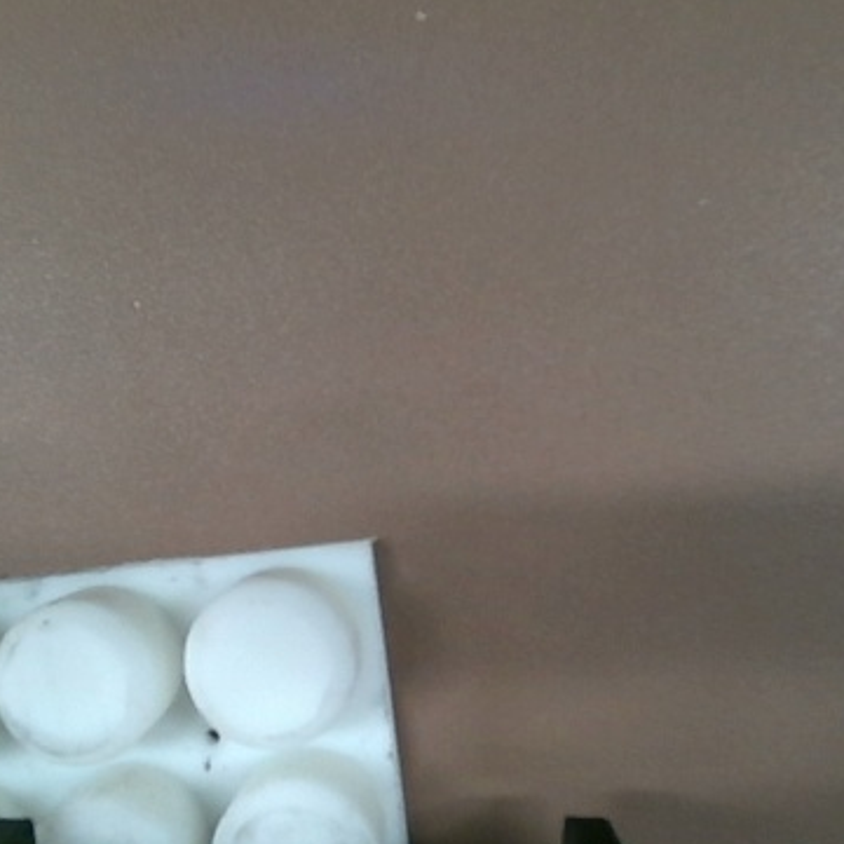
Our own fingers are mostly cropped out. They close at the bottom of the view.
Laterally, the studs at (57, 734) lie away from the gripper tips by 0.038 m to the left.
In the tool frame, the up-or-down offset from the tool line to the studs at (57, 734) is 0.025 m up.
